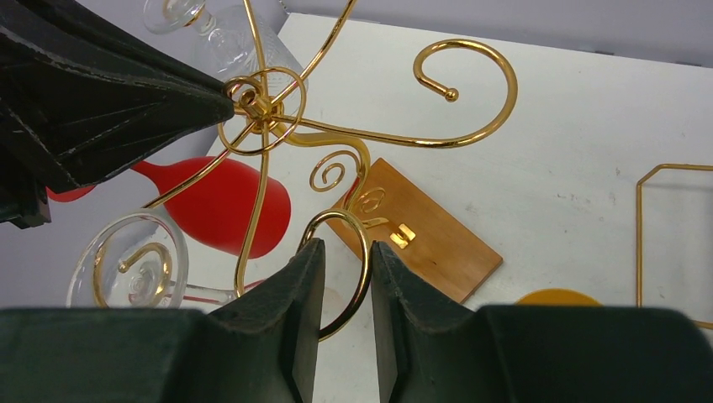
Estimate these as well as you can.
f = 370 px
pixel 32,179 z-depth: 5.7 inches
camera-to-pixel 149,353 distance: 1.2 inches
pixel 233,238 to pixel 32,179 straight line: 6.2 inches
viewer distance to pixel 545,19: 19.0 inches
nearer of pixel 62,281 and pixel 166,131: pixel 166,131
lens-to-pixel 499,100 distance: 19.7 inches
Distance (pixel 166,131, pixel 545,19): 20.0 inches
